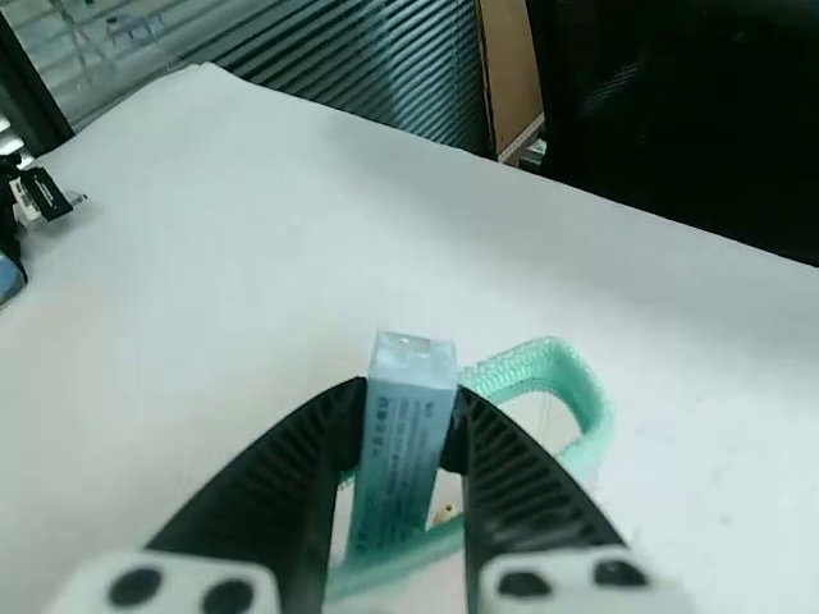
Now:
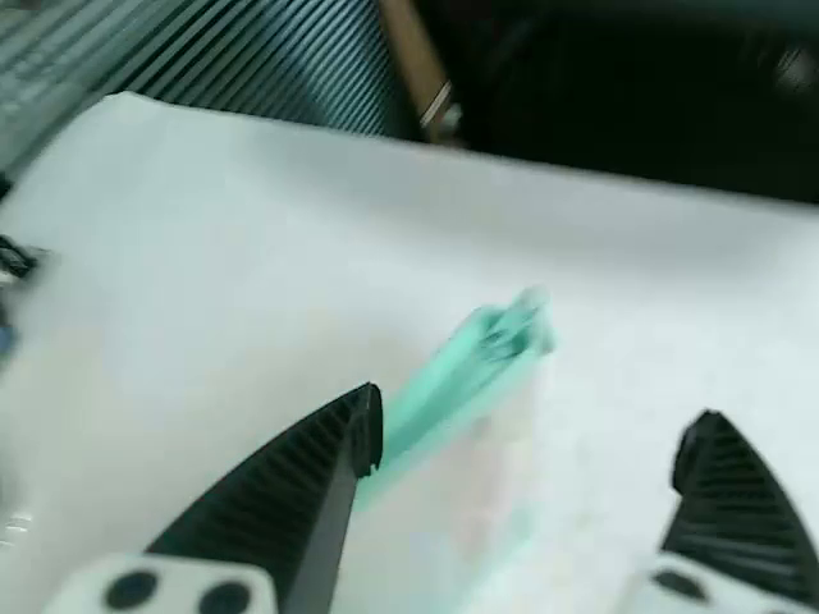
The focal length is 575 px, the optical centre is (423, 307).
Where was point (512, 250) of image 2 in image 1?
[592, 292]
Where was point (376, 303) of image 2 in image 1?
[424, 320]
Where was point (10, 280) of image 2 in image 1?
[40, 220]
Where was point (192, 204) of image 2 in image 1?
[248, 179]
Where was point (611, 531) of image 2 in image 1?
out of view
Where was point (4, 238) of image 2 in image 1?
[43, 171]
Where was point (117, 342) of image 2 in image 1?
[130, 304]
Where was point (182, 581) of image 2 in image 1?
on the gripper
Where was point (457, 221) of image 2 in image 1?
[533, 250]
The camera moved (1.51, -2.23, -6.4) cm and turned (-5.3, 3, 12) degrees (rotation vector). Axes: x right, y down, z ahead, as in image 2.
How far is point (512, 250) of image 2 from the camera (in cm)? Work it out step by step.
Same point in image 1: (592, 292)
Lens distortion: small
Without the rotation = (592, 292) rotated by (5.3, -3, -12) degrees = (549, 208)
Disparity in y = 208 - 250 = -42 px
Pixels from centre = 208 - 307 = -99 px
Depth = (focal length · move down - pixels from centre · move ahead) / disparity = (575 · (-2.23) - (-99) · (-6.4)) / (-42) = (-1282.25 - 633.6) / (-42) = -1915.85 / (-42) = 45.6 cm
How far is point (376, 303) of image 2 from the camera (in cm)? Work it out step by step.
Same point in image 1: (424, 320)
Lens distortion: small
Without the rotation = (424, 320) rotated by (5.3, -3, -12) degrees = (391, 270)
Disparity in y = 270 - 303 = -33 px
Pixels from centre = 270 - 307 = -37 px
Depth = (focal length · move down - pixels from centre · move ahead) / disparity = (575 · (-2.23) - (-37) · (-6.4)) / (-33) = (-1282.25 - 236.8) / (-33) = -1519.05 / (-33) = 46.0 cm
